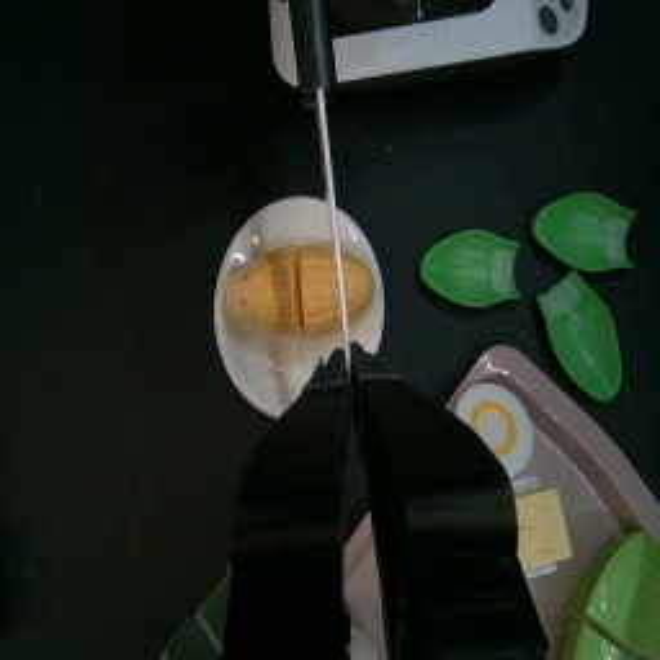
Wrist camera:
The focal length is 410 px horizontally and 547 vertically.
The point at 271,382 sits 22 centimetres from the camera.
The point at 271,153 sits 25 centimetres from the camera.
The point at 125,122 sits 26 centimetres from the camera.
The point at 568,112 sits 24 centimetres from the camera.
The point at 599,362 sits 22 centimetres from the camera.
The point at 279,529 sits 7 centimetres from the camera.
